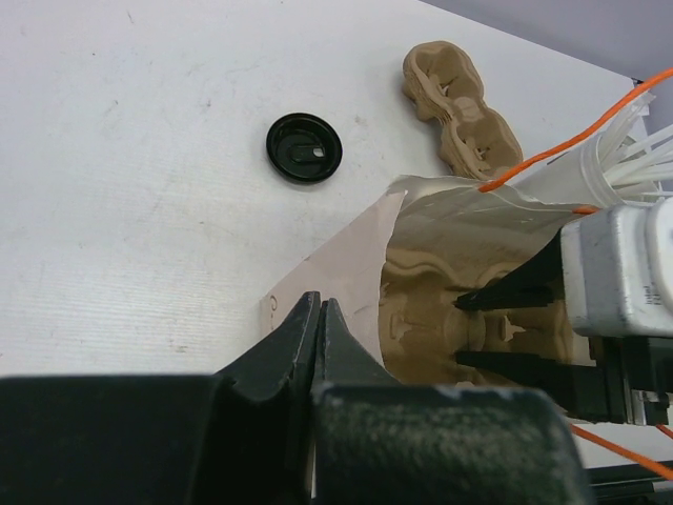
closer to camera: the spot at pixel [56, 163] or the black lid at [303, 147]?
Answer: the spot at pixel [56, 163]
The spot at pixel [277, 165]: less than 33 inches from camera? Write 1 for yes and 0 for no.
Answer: 1
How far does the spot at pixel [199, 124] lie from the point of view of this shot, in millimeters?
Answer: approx. 467 millimeters
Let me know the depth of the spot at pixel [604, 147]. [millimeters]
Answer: approx. 477 millimeters
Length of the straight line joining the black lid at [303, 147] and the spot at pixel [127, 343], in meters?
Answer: approx. 0.288 meters
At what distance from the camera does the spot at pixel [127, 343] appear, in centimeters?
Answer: approx. 37.9 centimeters
